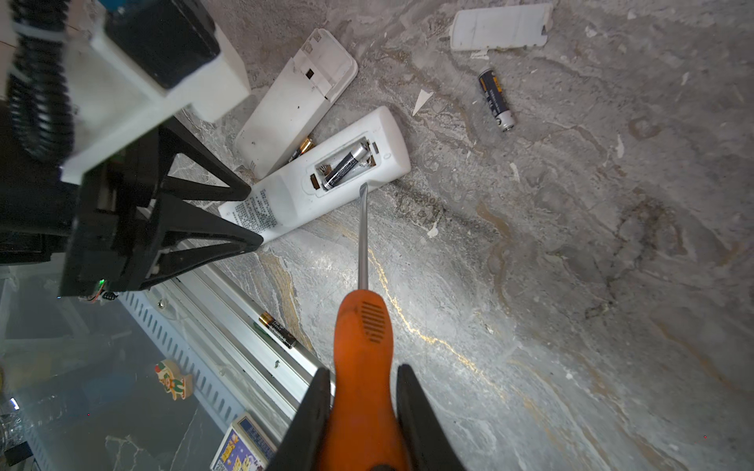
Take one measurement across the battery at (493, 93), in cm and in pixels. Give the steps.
Actual size ≈ 4.1 cm
Edge pixels: (484, 71), (508, 129)
Apparent size = √((508 − 484)² + (129 − 71)²) = 63 px
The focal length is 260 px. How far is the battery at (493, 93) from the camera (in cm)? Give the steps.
Depth = focal length × actual size ÷ apparent size = 260 × 4.1 ÷ 63 = 16.9 cm
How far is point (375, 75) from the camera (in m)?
0.21
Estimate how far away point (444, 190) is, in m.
0.19
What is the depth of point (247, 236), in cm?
19.0
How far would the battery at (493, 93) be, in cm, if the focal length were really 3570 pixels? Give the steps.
Depth = focal length × actual size ÷ apparent size = 3570 × 4.1 ÷ 63 = 232.3 cm
